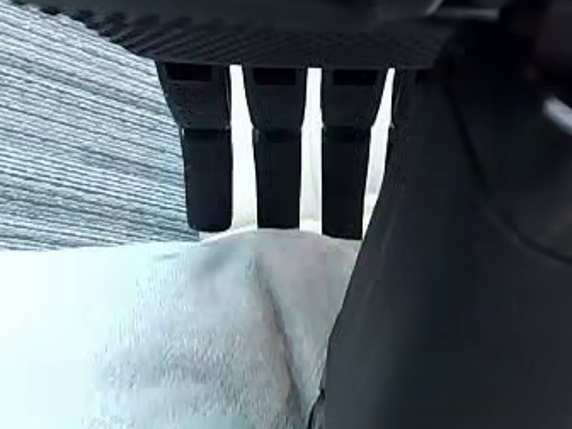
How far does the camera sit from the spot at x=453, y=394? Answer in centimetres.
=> 5.8
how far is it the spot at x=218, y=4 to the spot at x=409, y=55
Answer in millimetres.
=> 27
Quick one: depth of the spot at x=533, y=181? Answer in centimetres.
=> 4.6
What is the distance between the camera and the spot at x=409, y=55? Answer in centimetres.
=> 6.9
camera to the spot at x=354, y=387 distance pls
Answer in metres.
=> 0.070
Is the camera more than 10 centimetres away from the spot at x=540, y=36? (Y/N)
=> N
